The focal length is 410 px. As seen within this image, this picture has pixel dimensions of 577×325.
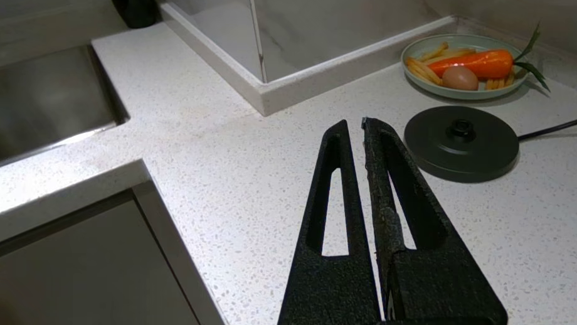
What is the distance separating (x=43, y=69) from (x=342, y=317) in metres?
0.971

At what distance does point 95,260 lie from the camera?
2.008 ft

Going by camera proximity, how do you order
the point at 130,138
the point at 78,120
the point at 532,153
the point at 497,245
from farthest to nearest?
the point at 78,120 > the point at 130,138 > the point at 532,153 > the point at 497,245

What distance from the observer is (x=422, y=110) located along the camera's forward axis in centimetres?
55.9

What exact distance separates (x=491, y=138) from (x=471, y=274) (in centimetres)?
45.2

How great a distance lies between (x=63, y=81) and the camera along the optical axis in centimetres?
89.6

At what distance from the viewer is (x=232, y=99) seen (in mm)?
635

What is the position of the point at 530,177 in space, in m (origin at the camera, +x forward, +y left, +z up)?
(0.439, -0.278, -0.017)

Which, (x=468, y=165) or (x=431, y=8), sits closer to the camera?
(x=468, y=165)

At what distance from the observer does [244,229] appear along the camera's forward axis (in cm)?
43.5

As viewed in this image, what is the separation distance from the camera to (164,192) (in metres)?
0.496

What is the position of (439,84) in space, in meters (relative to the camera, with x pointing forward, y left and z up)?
(0.577, -0.225, 0.116)

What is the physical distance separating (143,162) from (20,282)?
0.223m

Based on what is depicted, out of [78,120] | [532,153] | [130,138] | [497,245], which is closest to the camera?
[497,245]

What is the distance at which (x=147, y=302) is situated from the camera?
0.700m

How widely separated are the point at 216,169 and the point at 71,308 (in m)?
0.323

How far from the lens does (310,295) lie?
2.97 inches

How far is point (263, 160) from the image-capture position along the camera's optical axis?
0.516 m

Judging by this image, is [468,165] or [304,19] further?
[304,19]

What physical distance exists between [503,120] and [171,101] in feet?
1.617

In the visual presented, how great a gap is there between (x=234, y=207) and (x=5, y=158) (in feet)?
2.355

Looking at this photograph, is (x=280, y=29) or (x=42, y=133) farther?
(x=42, y=133)

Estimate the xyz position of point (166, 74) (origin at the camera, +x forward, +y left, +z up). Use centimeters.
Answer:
(72.4, 21.0, 15.4)
